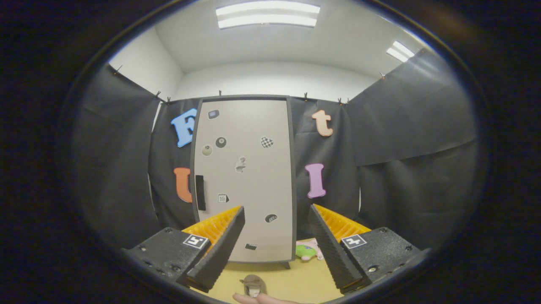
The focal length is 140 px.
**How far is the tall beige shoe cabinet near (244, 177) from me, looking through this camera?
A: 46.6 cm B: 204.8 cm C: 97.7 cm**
A

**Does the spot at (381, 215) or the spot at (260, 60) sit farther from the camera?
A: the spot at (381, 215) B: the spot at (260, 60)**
B

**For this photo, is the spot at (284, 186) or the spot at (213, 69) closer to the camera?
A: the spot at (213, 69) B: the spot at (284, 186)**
B

